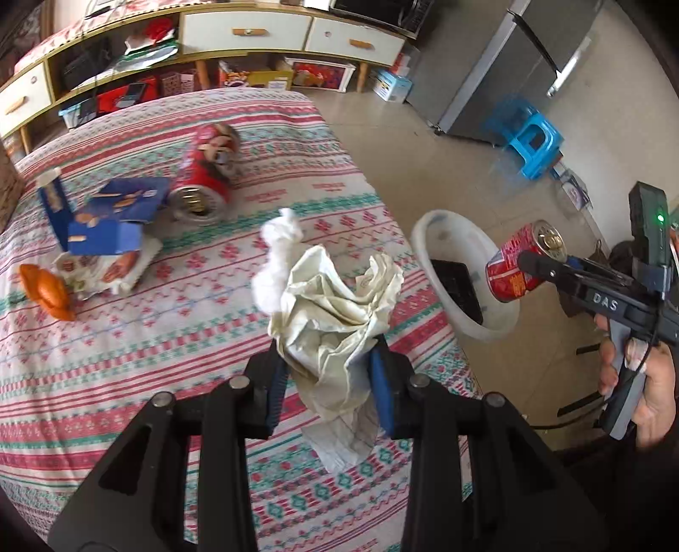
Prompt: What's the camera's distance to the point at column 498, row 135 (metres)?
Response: 1.271 m

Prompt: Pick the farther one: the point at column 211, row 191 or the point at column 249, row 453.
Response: the point at column 211, row 191

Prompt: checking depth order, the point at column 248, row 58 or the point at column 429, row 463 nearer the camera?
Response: the point at column 429, row 463

